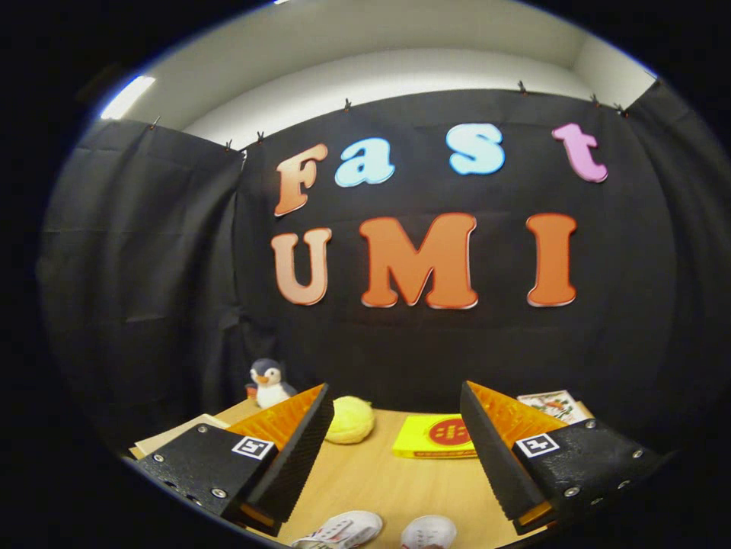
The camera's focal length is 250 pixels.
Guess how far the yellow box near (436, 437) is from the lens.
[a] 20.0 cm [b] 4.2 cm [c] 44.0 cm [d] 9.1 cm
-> c
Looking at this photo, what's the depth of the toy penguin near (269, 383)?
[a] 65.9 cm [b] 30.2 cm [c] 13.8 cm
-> a
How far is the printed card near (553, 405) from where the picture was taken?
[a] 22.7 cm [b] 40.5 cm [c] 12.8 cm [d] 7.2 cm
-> b
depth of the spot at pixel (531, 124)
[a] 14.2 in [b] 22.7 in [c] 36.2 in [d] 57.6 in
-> b
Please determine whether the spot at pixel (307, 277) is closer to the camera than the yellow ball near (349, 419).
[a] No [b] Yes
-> a
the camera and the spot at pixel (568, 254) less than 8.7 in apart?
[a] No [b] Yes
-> a
